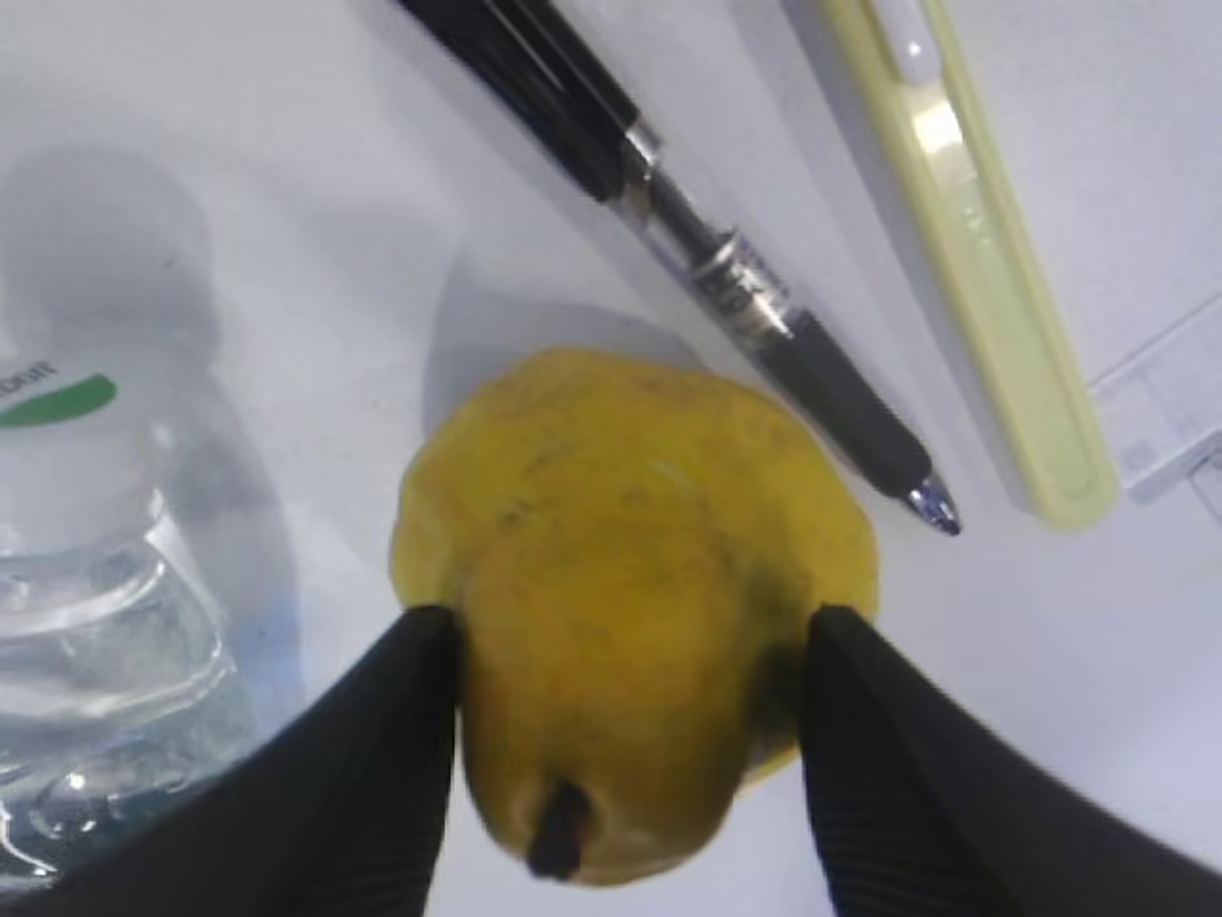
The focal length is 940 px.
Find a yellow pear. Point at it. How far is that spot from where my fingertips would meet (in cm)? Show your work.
Where the fingertips would meet: at (630, 674), depth ≈ 12.0 cm
Yellow pear: at (631, 554), depth ≈ 11.0 cm
Ahead = object depth − fingertip depth = 11.0 − 12.0 = -1.0 cm
Right of the fingertips ≈ 0.0 cm
Down from the fingertips ≈ -1.7 cm
Total distance = √(ahead² + right² + down²) = √((-1.0)² + 0.0² + (-1.7)²) = 2.0 cm
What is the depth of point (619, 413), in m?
0.128
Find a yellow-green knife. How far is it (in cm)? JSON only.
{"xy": [974, 268], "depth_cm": 15.2}
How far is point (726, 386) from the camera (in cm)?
14.2
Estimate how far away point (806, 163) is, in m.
0.151
